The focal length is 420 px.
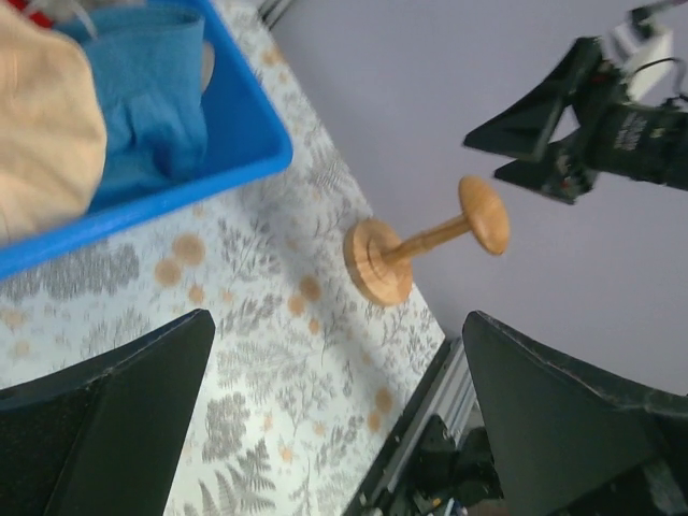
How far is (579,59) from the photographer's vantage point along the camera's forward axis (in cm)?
32.2

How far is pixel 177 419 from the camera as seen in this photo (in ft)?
0.390

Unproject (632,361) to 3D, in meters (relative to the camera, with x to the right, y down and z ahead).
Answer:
(0.504, 0.173, 0.730)

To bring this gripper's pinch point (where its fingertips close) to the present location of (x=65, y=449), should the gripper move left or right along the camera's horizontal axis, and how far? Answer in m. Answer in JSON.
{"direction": "left", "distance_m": 0.045}

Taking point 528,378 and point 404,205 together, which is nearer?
point 528,378

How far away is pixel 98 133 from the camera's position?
328mm

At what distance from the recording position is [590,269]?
700mm

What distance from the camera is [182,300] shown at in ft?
1.485

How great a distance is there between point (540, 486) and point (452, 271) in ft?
2.463

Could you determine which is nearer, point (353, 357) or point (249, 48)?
point (353, 357)

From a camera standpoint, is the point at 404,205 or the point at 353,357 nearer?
the point at 353,357

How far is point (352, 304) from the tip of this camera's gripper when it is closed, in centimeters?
50.4

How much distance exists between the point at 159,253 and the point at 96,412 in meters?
0.405

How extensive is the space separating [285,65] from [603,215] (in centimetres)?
59.3

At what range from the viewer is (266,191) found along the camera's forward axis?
0.600 m

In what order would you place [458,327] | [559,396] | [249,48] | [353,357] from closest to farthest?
[559,396], [353,357], [249,48], [458,327]

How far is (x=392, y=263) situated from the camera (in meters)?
0.707

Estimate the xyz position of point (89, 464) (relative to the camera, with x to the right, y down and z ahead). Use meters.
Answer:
(-0.049, 0.038, 0.078)

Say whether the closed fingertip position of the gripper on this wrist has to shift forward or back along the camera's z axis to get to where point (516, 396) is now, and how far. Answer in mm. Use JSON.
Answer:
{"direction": "back", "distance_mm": 44}

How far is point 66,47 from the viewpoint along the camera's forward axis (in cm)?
32.9

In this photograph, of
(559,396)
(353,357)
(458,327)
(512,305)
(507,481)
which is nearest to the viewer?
(559,396)

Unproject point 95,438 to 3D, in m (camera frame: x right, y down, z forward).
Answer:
(-0.049, 0.034, 0.080)

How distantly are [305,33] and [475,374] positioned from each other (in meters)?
0.786

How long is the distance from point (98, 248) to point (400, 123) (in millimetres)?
538

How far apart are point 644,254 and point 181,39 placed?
70.5 centimetres

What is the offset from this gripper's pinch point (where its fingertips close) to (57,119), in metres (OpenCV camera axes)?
(-0.220, -0.130, 0.169)

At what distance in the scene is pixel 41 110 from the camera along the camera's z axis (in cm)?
31.7
